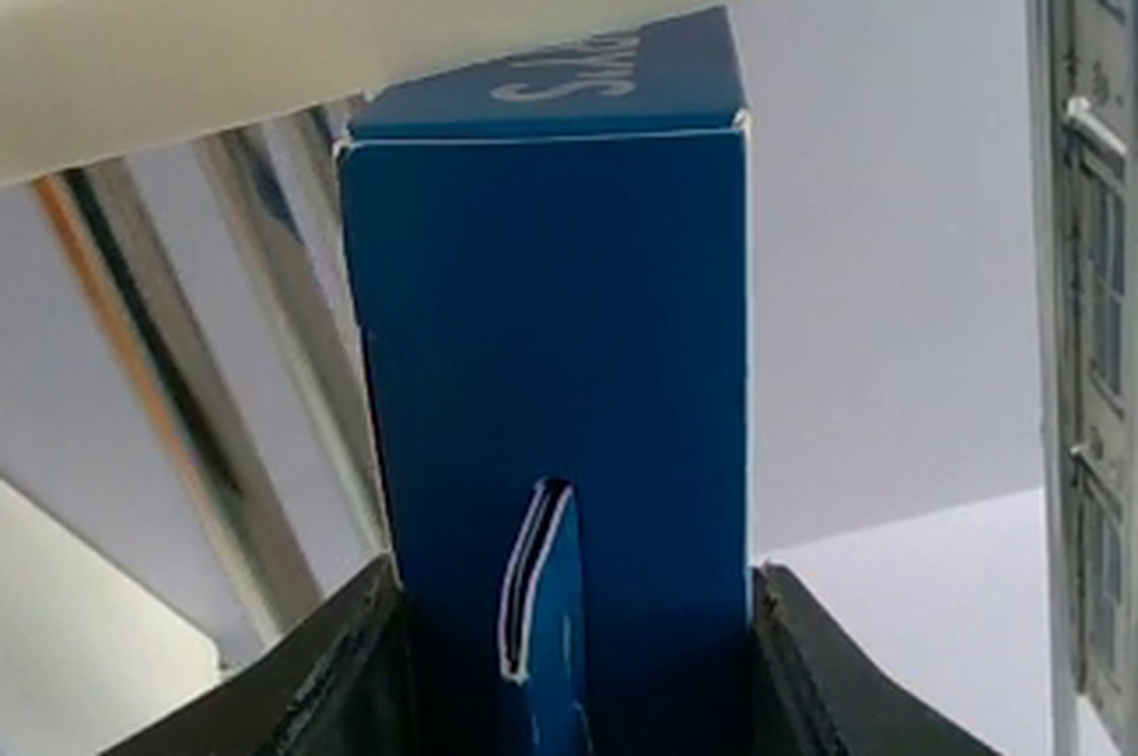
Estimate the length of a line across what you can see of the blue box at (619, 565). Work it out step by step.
Physical size ~ 3.1 cm
Opposite edges: (399, 571), (742, 563)
Apparent size = sqrt((742 - 399)**2 + (571 - 563)**2) = 343 px
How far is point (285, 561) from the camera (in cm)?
16.3
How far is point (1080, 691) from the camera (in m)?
0.439
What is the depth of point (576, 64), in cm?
12.5
